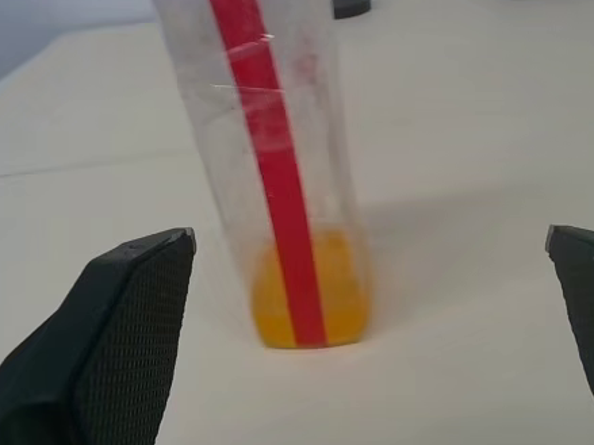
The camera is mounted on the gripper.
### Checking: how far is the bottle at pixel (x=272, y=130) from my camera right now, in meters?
~0.162 meters

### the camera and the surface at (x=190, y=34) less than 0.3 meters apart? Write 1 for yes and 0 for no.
1

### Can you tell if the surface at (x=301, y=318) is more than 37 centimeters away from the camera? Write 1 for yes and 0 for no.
0

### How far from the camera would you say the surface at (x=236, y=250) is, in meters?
~0.187 meters

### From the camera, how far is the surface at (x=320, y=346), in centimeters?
~19.9 centimeters

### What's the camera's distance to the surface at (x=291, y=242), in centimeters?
~18.2 centimeters

